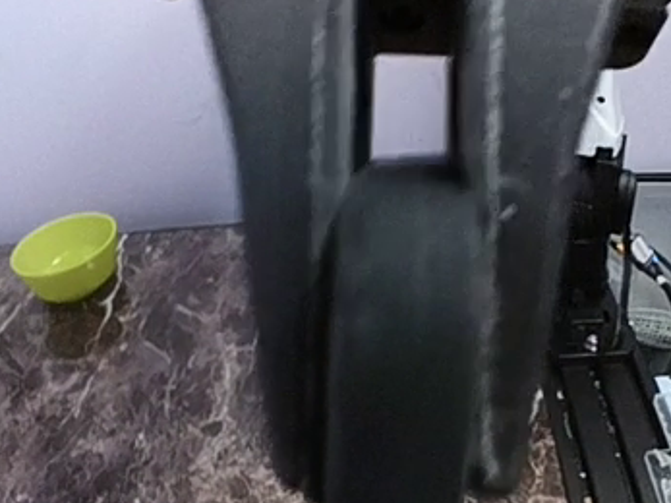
[request] Where along the depth axis is the spot at pixel column 190, row 97, counting from the camera? Give it in cm.
[reply] 71.8cm
[request] Depth to the spot at pixel column 124, row 325, please. Give it in cm.
[reply] 58.2cm
[request] What's the distance to the spot at pixel column 613, row 144 from the camera position? Give it in cm.
[reply] 44.2cm
